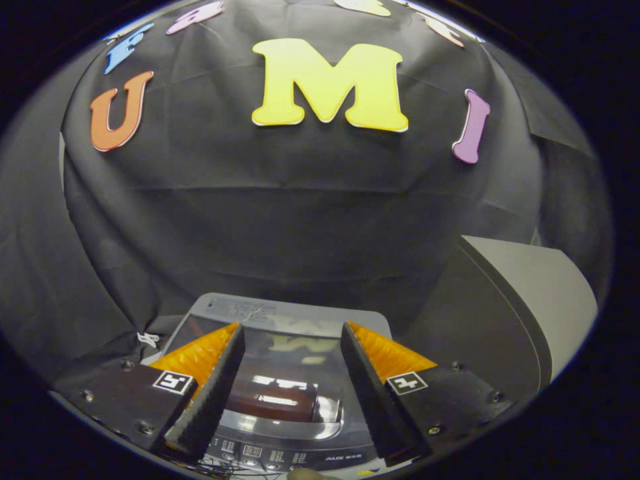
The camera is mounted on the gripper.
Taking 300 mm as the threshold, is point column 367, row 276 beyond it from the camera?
Yep

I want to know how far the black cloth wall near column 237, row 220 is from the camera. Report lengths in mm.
411

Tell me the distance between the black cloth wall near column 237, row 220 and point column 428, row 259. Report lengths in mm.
452

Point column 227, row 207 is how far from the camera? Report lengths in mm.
396

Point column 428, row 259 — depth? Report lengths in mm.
482

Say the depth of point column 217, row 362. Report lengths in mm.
84

